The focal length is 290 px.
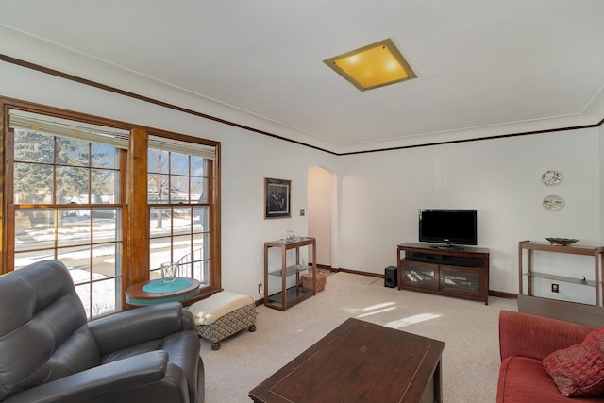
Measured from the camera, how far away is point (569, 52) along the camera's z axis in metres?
2.26

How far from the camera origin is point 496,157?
4.46 metres

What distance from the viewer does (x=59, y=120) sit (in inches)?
90.1

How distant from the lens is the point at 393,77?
107 inches

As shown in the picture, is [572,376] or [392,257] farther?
[392,257]

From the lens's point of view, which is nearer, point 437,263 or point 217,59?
point 217,59

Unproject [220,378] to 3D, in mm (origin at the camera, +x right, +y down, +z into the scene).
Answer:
(-659, 1432, 2361)

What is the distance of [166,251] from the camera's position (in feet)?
10.2

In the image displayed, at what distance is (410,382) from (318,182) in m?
5.18

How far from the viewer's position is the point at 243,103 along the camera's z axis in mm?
3387

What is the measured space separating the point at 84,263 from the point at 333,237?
14.3ft

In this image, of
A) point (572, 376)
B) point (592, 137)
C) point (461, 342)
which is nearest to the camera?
point (572, 376)

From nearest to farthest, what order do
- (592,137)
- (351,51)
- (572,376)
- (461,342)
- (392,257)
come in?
(572,376)
(351,51)
(461,342)
(592,137)
(392,257)

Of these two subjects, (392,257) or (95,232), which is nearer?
(95,232)

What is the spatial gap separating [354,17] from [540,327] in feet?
7.65

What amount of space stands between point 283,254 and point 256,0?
2940 millimetres

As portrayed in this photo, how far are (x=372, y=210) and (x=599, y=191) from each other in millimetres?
3123

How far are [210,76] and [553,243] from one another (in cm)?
458

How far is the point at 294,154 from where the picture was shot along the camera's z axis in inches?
189

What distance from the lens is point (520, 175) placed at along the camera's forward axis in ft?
14.1

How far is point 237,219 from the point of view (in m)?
3.78

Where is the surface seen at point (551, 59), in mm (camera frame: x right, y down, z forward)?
(2032, -1152, 2381)

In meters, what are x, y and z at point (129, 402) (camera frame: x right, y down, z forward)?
(-0.78, 0.91, 1.33)
